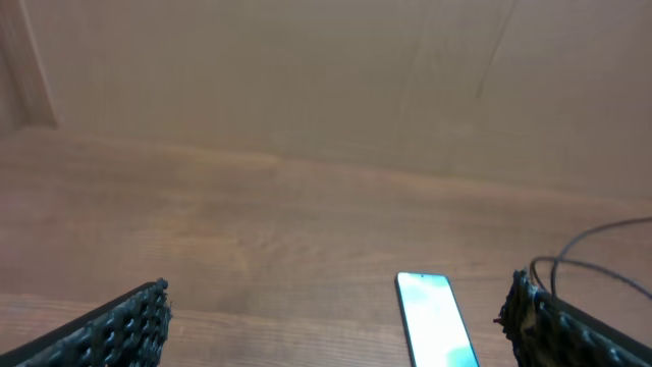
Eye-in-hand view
closer to camera (the point at [543, 191] vs the point at [323, 218]): The point at [323, 218].
viewer distance to the point at [29, 219]: 0.461 m.
the point at [632, 166] distance to camera: 0.714 m.
distance camera to the point at [216, 133]: 0.672 m.
d(the point at [364, 306], the point at [29, 219]): 0.480 m.
the point at [272, 129] depth (from camera): 0.669 m.
depth at the point at [364, 306]: 0.422 m.
